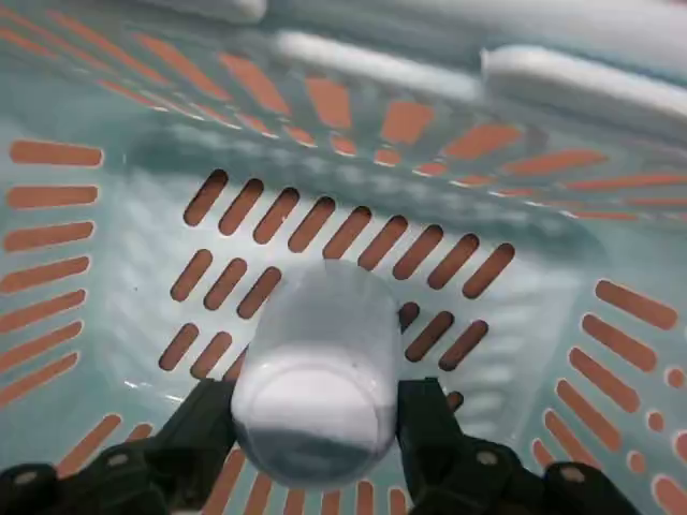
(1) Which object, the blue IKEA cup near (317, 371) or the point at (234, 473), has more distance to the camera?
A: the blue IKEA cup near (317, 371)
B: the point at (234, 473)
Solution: B
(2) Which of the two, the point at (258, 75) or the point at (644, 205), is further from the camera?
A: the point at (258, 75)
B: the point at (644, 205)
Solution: B
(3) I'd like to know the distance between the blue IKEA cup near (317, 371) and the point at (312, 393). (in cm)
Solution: 0.7 centimetres
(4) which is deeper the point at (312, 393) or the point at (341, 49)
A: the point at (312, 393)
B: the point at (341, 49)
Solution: A
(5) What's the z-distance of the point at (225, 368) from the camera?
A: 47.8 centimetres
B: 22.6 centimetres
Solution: B
